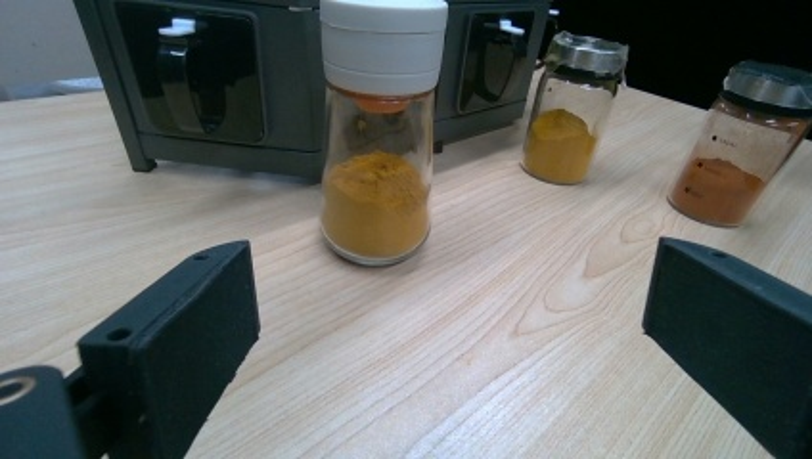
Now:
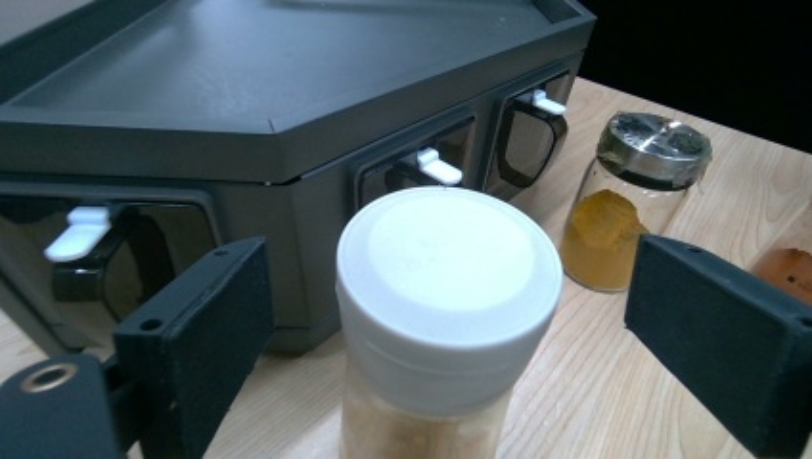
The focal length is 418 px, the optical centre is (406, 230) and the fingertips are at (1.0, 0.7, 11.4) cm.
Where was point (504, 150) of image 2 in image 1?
[481, 78]
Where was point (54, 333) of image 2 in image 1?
[140, 142]
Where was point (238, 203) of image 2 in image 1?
[271, 23]
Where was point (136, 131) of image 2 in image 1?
out of view
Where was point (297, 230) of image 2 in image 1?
[307, 51]
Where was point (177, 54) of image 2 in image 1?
out of view
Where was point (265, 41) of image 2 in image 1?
out of view
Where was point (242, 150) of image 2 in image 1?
out of view
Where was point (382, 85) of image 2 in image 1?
out of view
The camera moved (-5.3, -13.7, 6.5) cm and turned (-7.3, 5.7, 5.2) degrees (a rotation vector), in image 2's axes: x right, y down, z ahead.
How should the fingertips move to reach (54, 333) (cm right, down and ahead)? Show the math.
Match in image 1: (140, 142)
Lens distortion: small
With the camera's turn undone = (140, 142) rotated by (7.3, -5.7, -5.2) degrees = (56, 105)
Shift in y = 105 − 333 = -228 px
Pixels from centre = 105 − 230 = -125 px
Depth = (focal length × move down − pixels from centre × move ahead) ÷ shift = (418 × (-13.7) − (-125) × 6.5) ÷ (-228) = (-5726.6 − (-812.5)) ÷ (-228) = -4914.1 ÷ (-228) = 21.6 cm
Right of the camera ≈ -18.4 cm
Down from the camera ≈ 5.4 cm
From the fingertips = (right, down, depth) − fingertips = (-18.4, 5.4, 21.6) − (1.0, 0.7, 11.4) = (-19.4, 4.7, 10.2) cm
Is that point where the fingertips would close? no
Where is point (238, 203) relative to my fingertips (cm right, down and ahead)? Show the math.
Match in image 1: (271, 23)
Lens distortion: small
With the camera's turn undone = (271, 23) rotated by (7.3, -5.7, -5.2) degrees = (187, -42)
Shift in y = -42 − 203 = -245 px
Pixels from centre = -42 − 230 = -272 px
Depth = (focal length × move down − pixels from centre × move ahead) ÷ shift = (418 × (-13.7) − (-272) × 6.5) ÷ (-245) = (-5726.6 − (-1768)) ÷ (-245) = -3958.6 ÷ (-245) = 16.2 cm
Right of the camera = (x − centre x) × depth ÷ focal length = (238 − 406) × 16.2 ÷ 418 = -6.5 cm
Down from the camera = (y − centre y) × depth ÷ focal length = (203 − 230) × 16.2 ÷ 418 = -1.0 cm
From the fingertips = (right, down, depth) − fingertips = (-6.5, -1.0, 16.2) − (1.0, 0.7, 11.4) = (-7.5, -1.7, 4.8) cm
Is that point where the fingertips would close? no
